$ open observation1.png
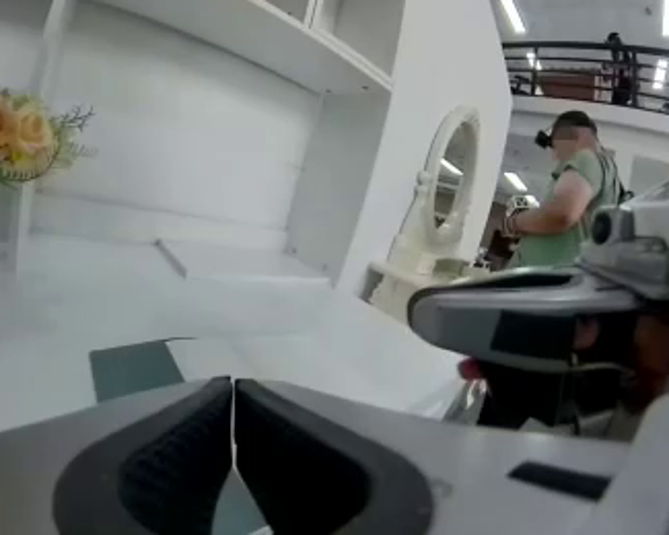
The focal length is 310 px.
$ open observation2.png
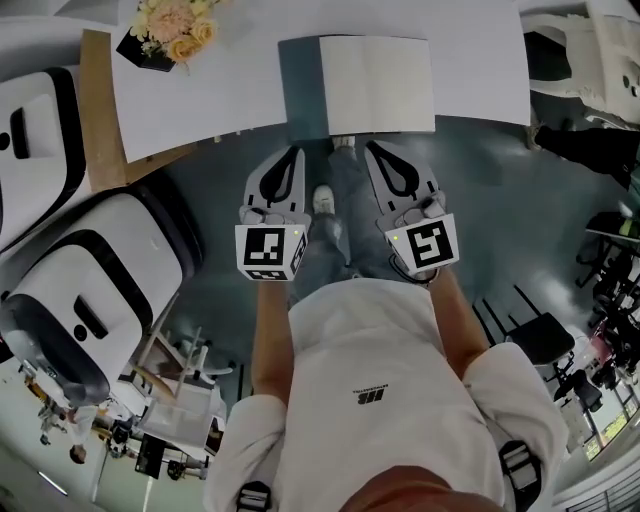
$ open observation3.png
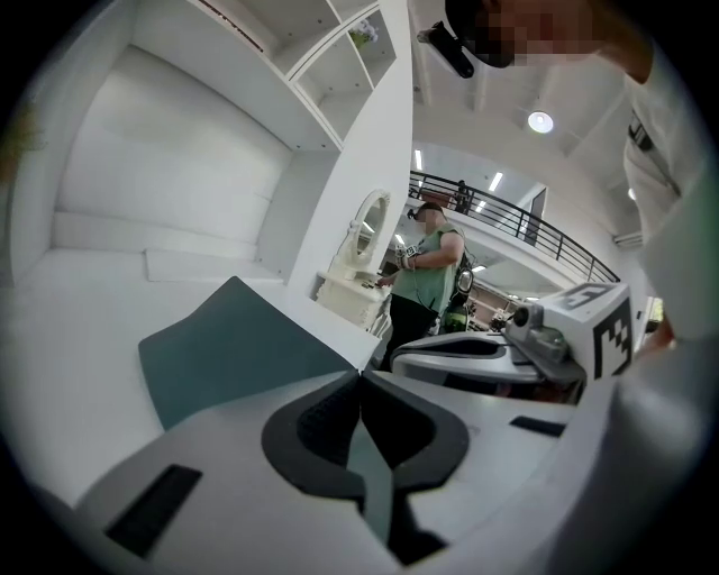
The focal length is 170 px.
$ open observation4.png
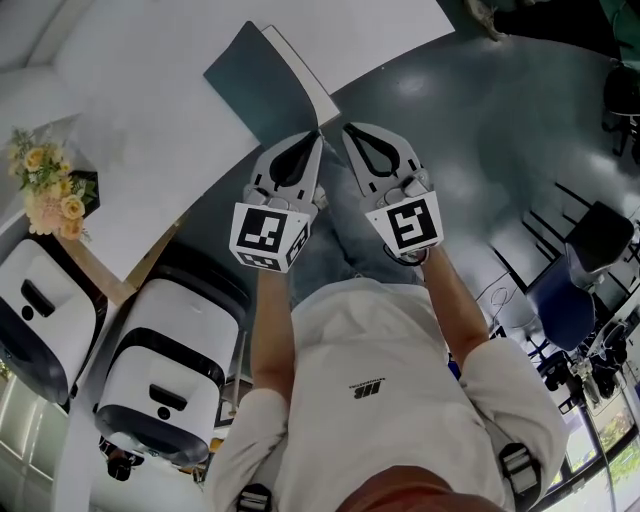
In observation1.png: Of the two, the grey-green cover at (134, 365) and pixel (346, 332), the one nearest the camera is the grey-green cover at (134, 365).
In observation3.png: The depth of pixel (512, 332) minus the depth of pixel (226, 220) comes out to -363 millimeters.
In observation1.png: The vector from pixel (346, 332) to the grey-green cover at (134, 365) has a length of 369 millimeters.
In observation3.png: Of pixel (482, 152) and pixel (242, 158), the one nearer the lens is pixel (242, 158).
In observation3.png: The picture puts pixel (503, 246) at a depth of 3167 millimeters.
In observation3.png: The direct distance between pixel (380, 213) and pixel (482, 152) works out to 4599 millimeters.
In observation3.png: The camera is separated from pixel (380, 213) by 1621 millimeters.
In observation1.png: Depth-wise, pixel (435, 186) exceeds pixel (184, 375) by 1198 millimeters.
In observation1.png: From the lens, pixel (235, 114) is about 685 millimeters away.
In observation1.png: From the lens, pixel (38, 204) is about 416 millimeters away.
